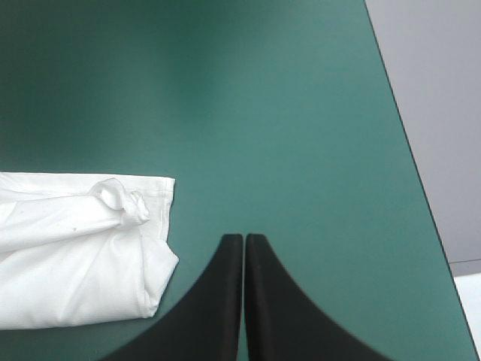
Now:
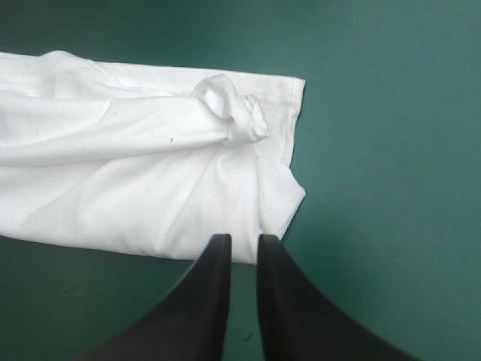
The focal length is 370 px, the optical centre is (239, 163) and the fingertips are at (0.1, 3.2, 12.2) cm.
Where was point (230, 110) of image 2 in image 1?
[121, 203]
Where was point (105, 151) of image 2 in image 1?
[15, 243]
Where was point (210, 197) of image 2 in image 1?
[105, 269]
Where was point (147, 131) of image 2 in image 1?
[54, 224]
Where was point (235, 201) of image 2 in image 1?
[125, 269]
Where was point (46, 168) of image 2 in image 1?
out of view
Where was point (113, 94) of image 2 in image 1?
[18, 197]
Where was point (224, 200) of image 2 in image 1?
[117, 269]
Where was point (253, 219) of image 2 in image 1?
[140, 282]
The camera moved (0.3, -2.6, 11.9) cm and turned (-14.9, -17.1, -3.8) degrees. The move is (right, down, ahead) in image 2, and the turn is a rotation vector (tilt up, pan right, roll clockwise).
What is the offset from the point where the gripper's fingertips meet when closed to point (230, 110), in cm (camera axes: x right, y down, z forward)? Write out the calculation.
Same point in image 1: (121, 203)
Lens distortion: small
Corrected for the turn = (121, 203) rotated by (14.9, 17.1, 3.8) degrees = (236, 102)
Parallax in y = 102 - 110 = -8 px, too small to triangulate
Estimated depth ~ 27.1 cm
Right of the camera = (x - centre x) * depth / focal length = (230 - 239) * 27.1 / 370 = -0.7 cm
Down from the camera = (y - centre y) * depth / focal length = (110 - 163) * 27.1 / 370 = -3.9 cm
Offset = (right, down, depth) - fingertips = (-0.7, -3.9, 27.1) - (0.1, 3.2, 12.2) = (-0.8, -7.1, 14.9) cm
Between the fingers? no
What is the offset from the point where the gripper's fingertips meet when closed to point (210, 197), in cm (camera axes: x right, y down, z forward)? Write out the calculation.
Same point in image 1: (105, 269)
Lens distortion: small
Corrected for the turn = (105, 269) rotated by (14.9, 17.1, 3.8) degrees = (221, 162)
Parallax in y = 162 - 197 = -35 px
Pixels from centre = 162 - 163 = -1 px
Depth = (focal length * move down - pixels from centre * move ahead) / parallax = (370 * (-2.6) - (-1) * 11.9) / (-35) = (-962 - (-11.9)) / (-35) = -950.1 / (-35) = 27.1 cm
Right of the camera = (x - centre x) * depth / focal length = (210 - 239) * 27.1 / 370 = -2.1 cm
Down from the camera = (y - centre y) * depth / focal length = (197 - 163) * 27.1 / 370 = 2.5 cm
Offset = (right, down, depth) - fingertips = (-2.1, 2.5, 27.1) - (0.1, 3.2, 12.2) = (-2.2, -0.7, 14.9) cm
Between the fingers? no
